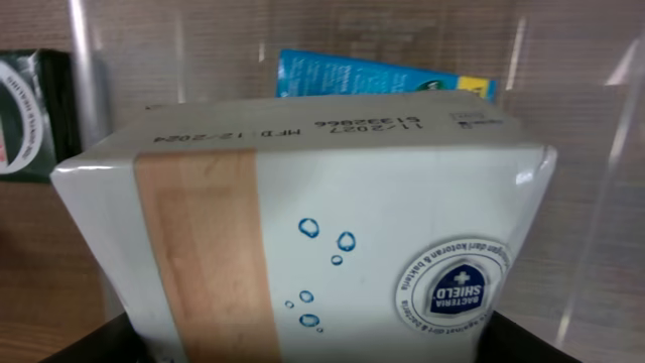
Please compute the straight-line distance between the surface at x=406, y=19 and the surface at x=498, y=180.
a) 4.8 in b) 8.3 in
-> a
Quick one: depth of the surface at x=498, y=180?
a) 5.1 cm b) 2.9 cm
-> a
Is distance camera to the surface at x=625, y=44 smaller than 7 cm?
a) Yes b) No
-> b
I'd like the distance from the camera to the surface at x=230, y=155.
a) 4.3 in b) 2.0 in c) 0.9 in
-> b
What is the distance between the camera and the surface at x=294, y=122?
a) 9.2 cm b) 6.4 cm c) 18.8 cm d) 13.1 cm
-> b
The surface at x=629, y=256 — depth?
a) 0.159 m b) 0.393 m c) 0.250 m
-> a
